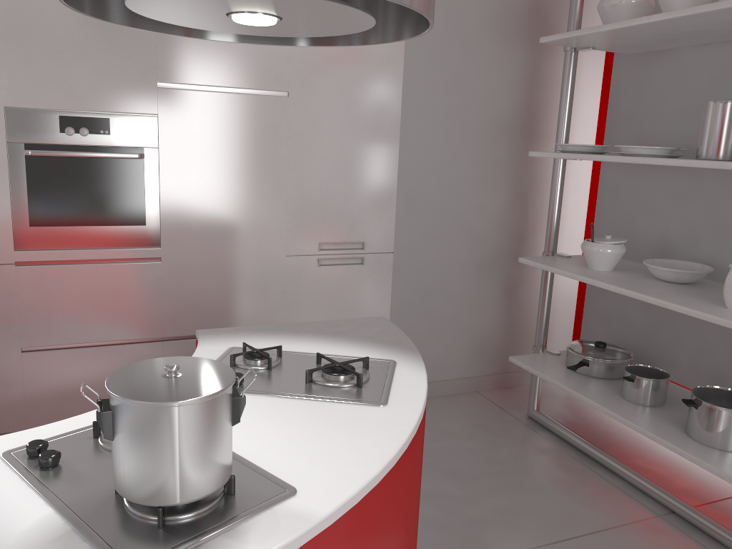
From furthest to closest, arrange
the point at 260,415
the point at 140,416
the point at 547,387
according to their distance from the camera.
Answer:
the point at 547,387 → the point at 260,415 → the point at 140,416

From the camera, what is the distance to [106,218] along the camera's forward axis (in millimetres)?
2825

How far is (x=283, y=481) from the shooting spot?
1.06 m

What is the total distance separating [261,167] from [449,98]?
108 centimetres

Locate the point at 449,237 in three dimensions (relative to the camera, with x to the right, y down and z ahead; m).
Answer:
(0.47, -0.21, 3.54)

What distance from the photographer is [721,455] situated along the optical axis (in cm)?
224

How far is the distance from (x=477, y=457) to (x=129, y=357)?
5.62 ft

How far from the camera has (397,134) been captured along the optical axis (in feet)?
10.8

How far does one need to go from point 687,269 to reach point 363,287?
155cm

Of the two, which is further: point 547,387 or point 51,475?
point 547,387

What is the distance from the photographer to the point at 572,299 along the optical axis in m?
3.99

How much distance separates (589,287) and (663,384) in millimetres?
926

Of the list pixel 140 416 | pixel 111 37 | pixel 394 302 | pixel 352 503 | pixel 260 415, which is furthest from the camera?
pixel 394 302

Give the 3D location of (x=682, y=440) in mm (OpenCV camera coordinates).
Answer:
(1171, 615, 2346)

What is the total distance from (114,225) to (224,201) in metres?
0.50

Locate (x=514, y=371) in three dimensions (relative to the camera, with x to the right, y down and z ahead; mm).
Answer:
(918, 600, 3924)

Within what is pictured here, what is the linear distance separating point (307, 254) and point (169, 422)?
238 cm

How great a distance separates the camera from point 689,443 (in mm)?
2326

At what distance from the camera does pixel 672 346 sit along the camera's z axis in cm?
299

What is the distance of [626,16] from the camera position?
8.69 feet

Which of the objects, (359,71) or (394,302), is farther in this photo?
(394,302)

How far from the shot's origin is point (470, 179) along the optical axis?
11.5 feet

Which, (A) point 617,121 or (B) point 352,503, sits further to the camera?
(A) point 617,121
